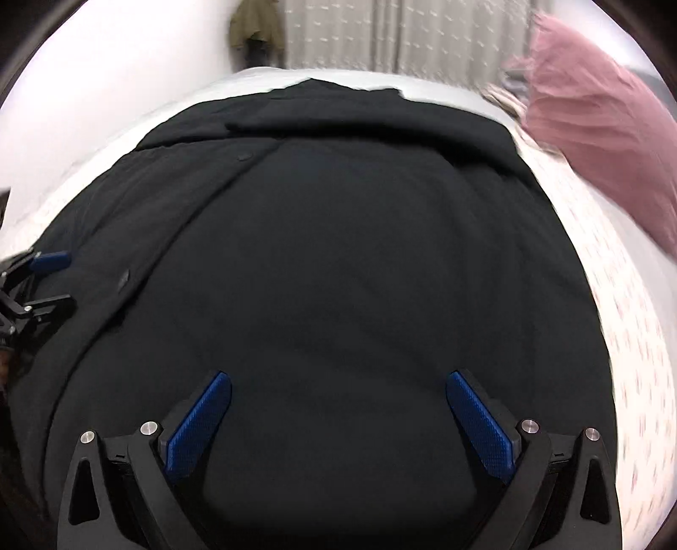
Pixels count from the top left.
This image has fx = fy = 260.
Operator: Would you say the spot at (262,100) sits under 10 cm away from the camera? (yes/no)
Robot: No
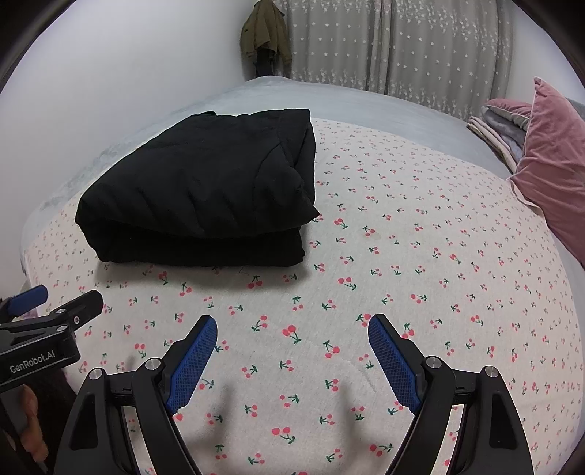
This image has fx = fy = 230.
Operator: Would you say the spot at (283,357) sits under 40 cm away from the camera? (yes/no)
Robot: Yes
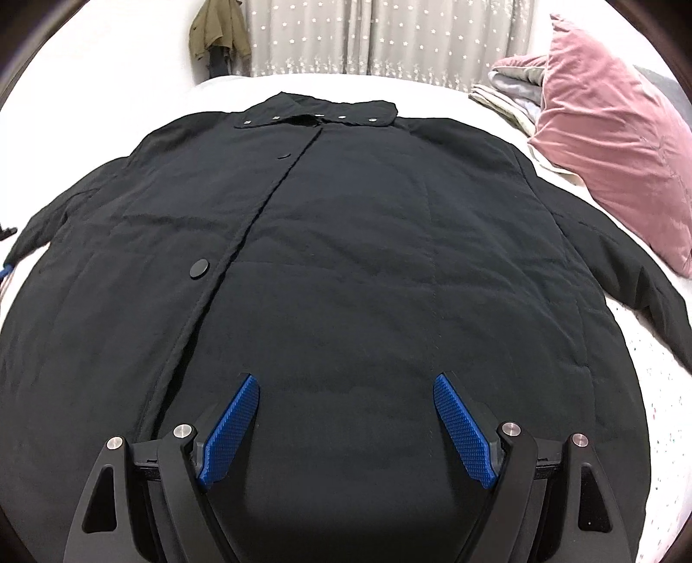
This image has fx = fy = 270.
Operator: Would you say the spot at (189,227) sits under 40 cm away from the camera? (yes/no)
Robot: Yes
